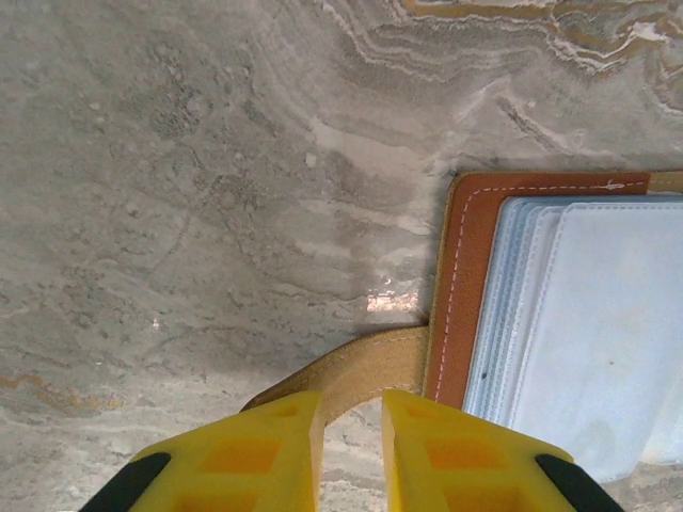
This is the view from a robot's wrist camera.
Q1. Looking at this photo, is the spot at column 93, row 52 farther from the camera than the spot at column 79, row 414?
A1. No

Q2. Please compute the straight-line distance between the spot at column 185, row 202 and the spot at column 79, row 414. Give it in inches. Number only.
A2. 2.3

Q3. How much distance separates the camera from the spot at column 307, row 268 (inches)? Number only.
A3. 3.9

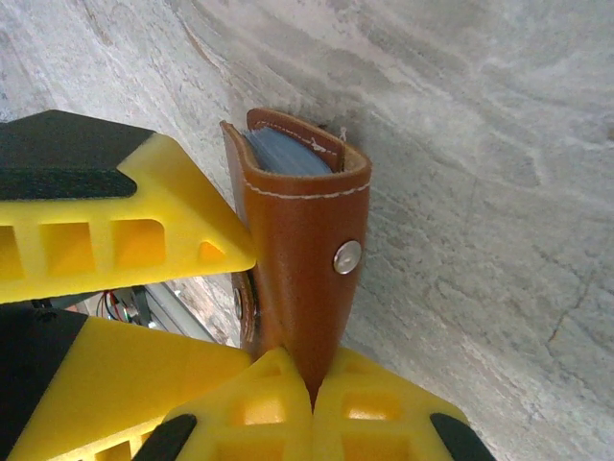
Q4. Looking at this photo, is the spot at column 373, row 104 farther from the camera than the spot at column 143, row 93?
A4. No

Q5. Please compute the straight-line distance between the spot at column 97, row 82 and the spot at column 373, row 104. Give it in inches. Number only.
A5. 8.0

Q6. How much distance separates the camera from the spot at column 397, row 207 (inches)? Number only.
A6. 3.8

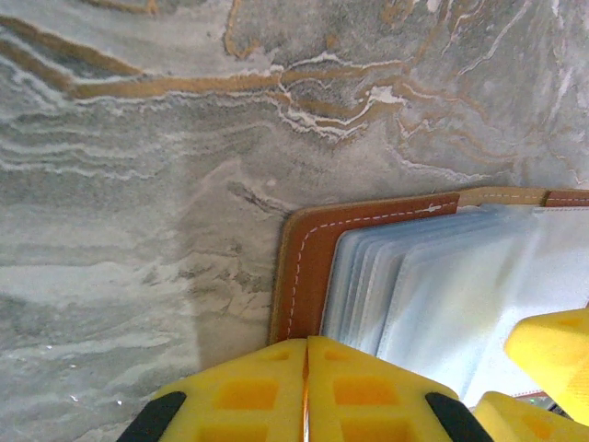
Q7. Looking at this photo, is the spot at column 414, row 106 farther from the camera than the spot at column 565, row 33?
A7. No

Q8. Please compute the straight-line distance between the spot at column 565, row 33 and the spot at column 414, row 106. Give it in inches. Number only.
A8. 2.6

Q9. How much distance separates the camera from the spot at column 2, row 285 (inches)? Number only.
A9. 2.1

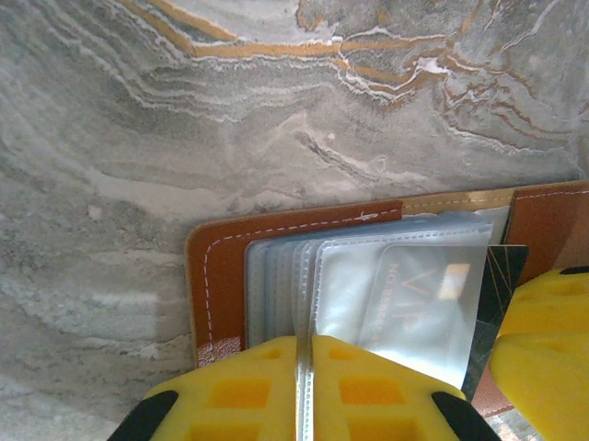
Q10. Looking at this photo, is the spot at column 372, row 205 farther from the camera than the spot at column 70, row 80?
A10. Yes

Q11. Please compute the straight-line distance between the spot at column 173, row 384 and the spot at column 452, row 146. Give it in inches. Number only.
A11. 3.6

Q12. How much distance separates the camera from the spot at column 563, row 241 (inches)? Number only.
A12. 5.3

